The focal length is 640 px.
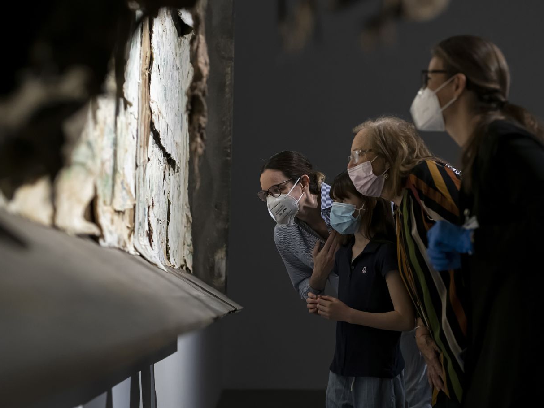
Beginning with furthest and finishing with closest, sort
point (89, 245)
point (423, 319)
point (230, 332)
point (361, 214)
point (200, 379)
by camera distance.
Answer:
point (230, 332), point (200, 379), point (361, 214), point (423, 319), point (89, 245)

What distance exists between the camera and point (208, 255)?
245cm

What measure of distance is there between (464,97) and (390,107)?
4.93 meters

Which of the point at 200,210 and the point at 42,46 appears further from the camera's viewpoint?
the point at 200,210

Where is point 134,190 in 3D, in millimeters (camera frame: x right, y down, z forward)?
(-233, -22, 1083)

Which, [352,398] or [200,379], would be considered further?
[200,379]

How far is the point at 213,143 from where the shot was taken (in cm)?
254

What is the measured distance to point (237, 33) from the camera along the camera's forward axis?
6398mm

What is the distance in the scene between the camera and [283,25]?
46 cm

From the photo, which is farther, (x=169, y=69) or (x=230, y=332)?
(x=230, y=332)

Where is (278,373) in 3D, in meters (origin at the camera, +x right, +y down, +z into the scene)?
(0.06, 1.58, 6.00)

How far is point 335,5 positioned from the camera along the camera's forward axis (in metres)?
0.42

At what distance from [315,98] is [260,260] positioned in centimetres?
167

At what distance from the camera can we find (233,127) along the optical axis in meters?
6.28

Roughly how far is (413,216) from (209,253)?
3.31 feet

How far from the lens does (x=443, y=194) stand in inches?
61.5

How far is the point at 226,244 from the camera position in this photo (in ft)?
8.19

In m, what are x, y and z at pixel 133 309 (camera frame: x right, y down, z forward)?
(-0.12, 0.09, 0.55)

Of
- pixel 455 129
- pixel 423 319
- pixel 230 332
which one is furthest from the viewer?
pixel 230 332

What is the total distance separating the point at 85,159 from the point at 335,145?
5526 mm

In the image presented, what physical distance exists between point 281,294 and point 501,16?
3457mm

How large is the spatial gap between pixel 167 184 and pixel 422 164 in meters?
0.66

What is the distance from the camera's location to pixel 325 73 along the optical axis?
6248mm
